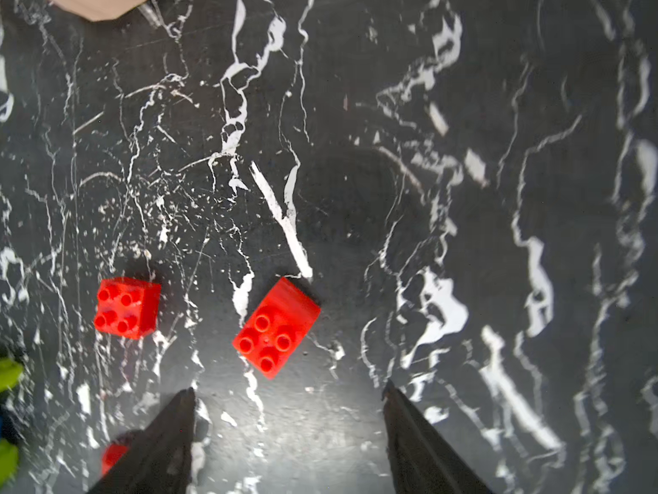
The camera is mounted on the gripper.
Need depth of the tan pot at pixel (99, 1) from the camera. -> Around 0.187 m.
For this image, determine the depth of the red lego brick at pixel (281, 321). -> Depth: 0.170 m.
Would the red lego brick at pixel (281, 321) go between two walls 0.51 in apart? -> No
